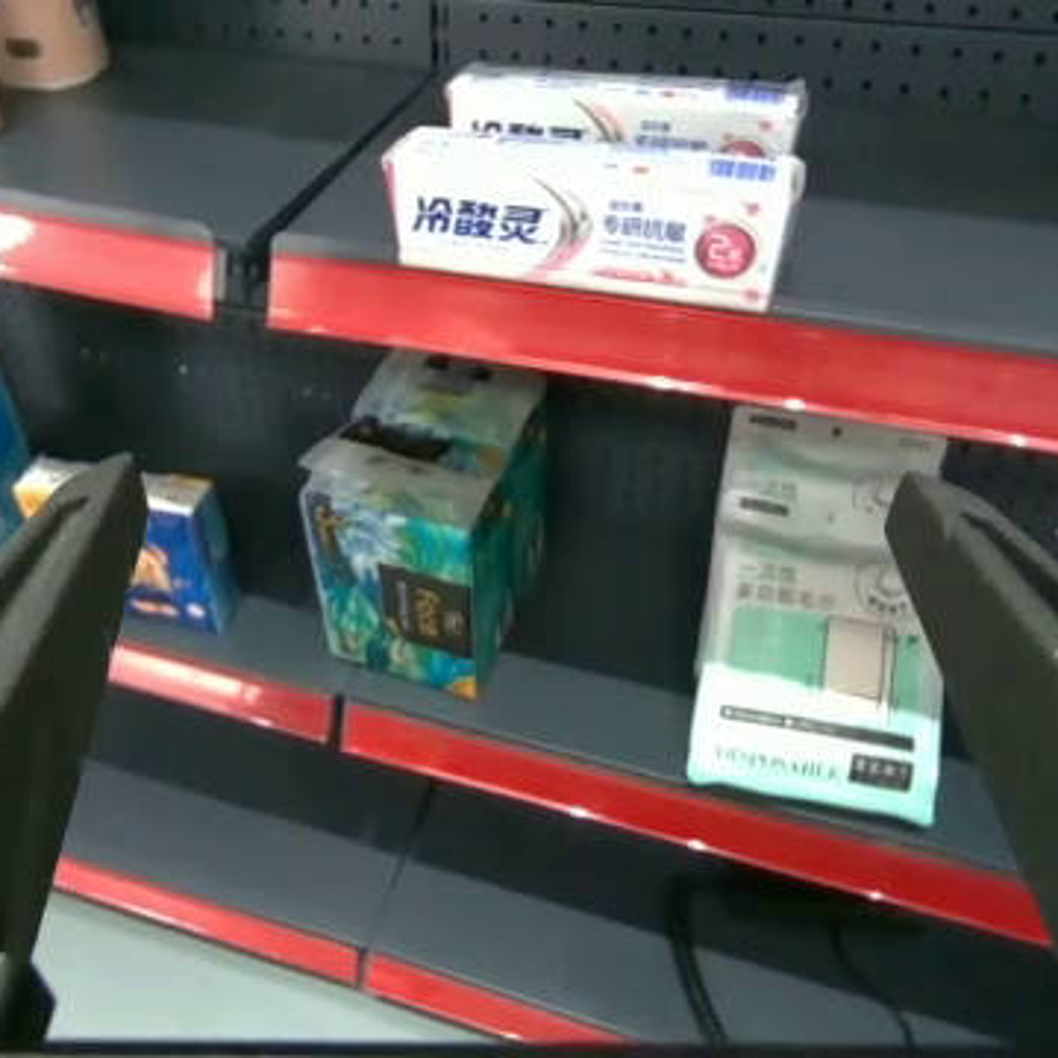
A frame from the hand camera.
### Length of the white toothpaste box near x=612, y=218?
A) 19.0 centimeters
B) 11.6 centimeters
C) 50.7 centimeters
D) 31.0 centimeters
A

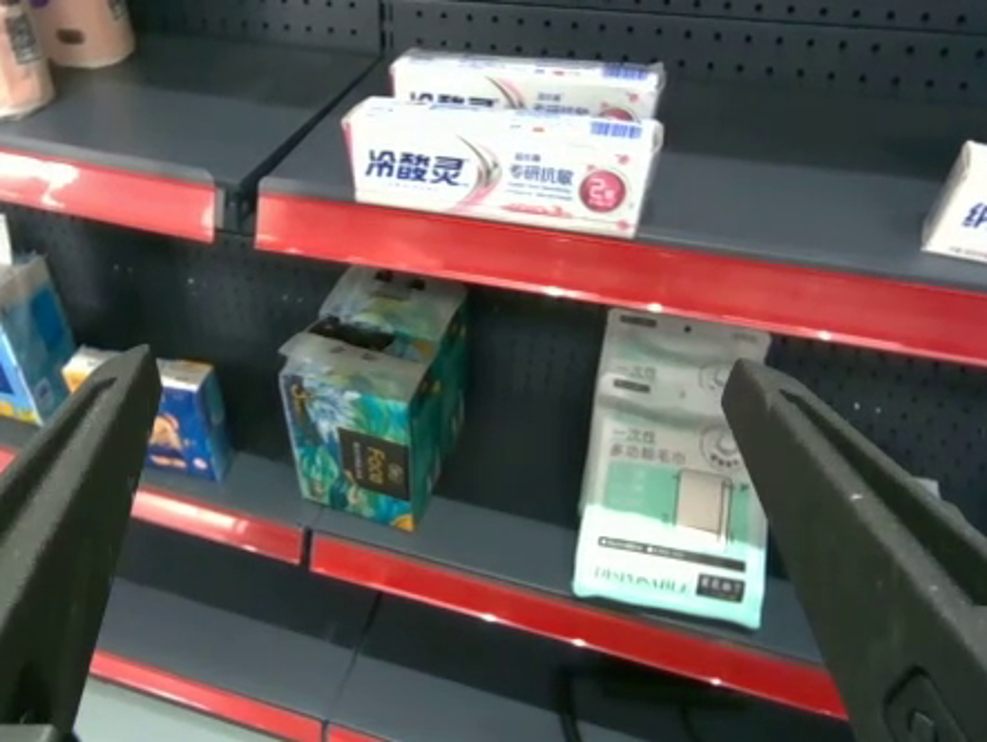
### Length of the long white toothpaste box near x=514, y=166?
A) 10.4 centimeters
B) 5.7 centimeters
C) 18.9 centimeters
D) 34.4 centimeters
C

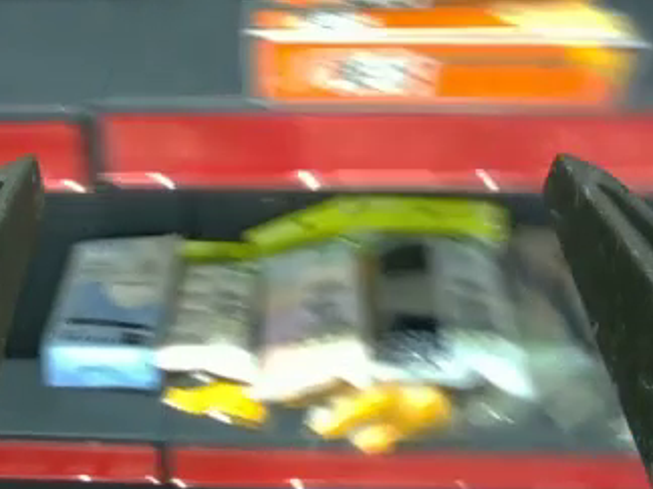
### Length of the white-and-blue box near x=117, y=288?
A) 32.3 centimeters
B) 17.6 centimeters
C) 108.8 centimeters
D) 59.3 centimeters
B

